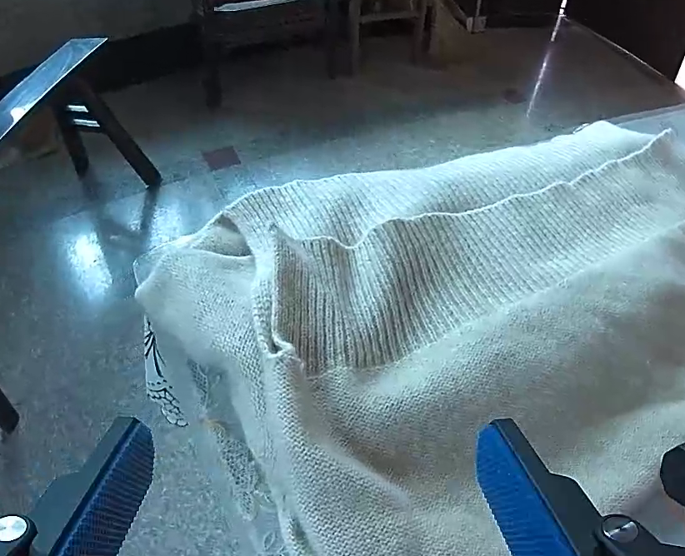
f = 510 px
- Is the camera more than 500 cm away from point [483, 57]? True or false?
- False.
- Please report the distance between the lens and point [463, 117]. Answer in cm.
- 187.5 cm.
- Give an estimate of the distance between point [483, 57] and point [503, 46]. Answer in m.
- 0.240 m.
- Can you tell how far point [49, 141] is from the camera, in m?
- 1.594 m.
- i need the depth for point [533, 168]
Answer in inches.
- 13.6 in.
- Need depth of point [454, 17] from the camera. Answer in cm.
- 227.3 cm.
